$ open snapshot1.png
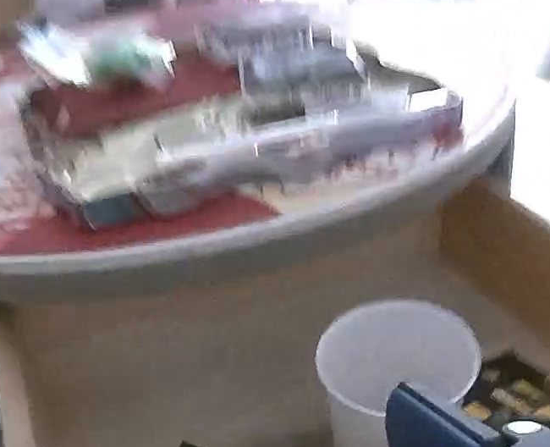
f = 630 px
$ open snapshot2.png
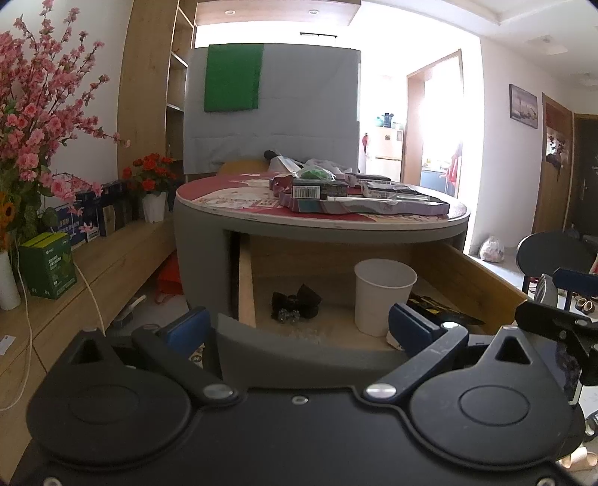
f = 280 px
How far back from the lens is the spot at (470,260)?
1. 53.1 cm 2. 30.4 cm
2
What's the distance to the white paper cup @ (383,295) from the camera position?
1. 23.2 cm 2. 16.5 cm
1
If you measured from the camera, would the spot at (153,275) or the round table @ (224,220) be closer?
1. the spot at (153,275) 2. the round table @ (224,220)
2
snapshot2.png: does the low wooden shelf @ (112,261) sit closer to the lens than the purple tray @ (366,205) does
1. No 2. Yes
1
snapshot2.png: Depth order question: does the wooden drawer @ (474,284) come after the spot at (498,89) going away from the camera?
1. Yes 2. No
2
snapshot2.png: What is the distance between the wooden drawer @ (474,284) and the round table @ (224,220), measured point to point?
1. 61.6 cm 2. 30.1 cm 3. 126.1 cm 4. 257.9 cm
2
